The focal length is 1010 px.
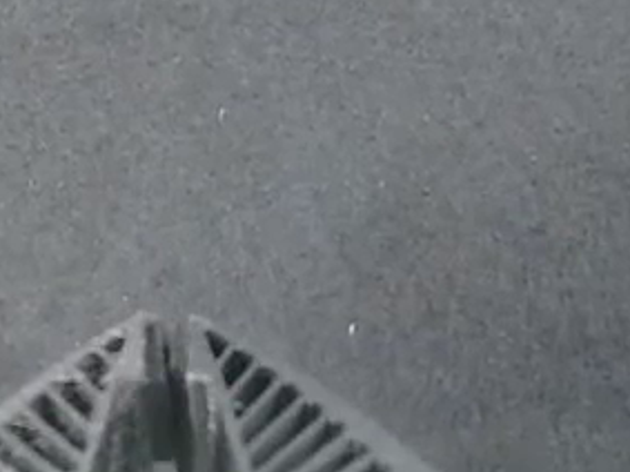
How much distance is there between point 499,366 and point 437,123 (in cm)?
4.5

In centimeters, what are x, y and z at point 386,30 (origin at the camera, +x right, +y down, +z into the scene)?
(1.3, -3.9, 19.3)

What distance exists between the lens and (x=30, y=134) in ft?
0.630

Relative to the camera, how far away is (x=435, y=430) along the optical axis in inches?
6.68

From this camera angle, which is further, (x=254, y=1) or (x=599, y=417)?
(x=254, y=1)

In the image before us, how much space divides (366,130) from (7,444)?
3.99 inches

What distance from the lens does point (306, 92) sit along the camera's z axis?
0.190 meters

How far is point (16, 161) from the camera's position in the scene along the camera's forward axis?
0.625 feet

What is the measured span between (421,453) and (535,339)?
27 millimetres

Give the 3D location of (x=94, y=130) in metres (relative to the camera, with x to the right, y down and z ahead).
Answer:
(-0.042, -0.020, 0.191)

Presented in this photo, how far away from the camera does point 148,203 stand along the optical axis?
0.611 ft

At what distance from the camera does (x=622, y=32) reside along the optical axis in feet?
0.618

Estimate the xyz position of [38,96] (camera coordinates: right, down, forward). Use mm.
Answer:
(-54, -27, 194)

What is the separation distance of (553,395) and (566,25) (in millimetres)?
68

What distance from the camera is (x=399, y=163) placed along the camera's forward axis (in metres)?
0.184

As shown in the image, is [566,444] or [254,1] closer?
[566,444]

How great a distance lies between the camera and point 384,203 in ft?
0.598

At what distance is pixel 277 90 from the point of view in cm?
19.1

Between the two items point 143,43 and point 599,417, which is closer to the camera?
point 599,417

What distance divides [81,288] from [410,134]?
6.6 cm

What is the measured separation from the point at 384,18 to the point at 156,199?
0.055m
